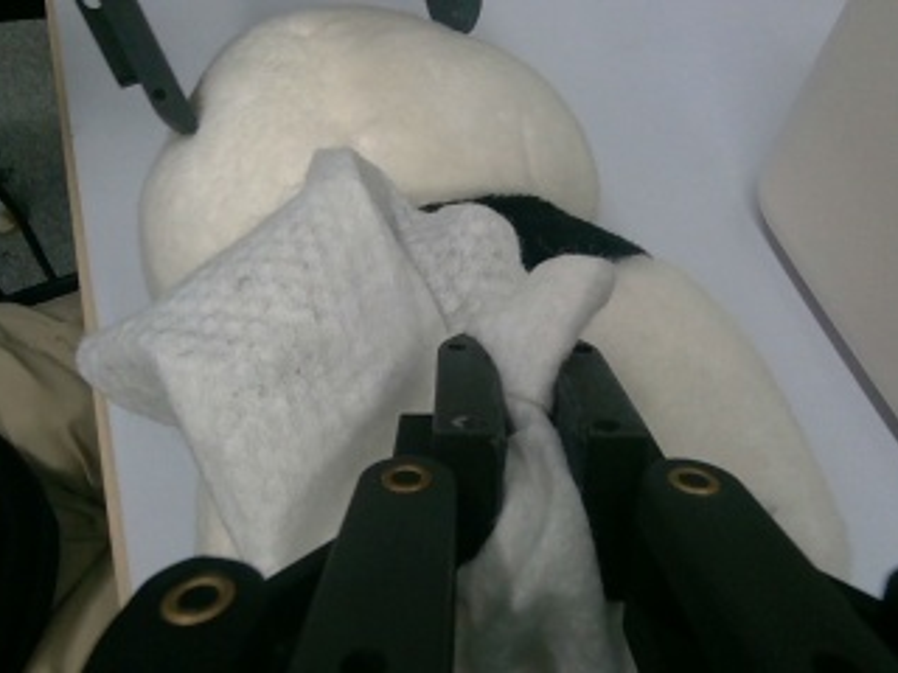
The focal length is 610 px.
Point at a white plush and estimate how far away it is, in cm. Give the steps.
Pixel: (357, 77)
Edge pixels: (156, 167), (556, 95)
Size in the image = sqrt((556 - 156)**2 + (167 - 95)**2) = 406 px
True size ~ 12.3 cm
Depth = focal length * true size / size in the image = 610 * 12.3 / 406 = 18.5 cm
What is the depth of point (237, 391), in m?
0.11
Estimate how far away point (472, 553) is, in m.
0.08
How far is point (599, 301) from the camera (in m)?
0.12
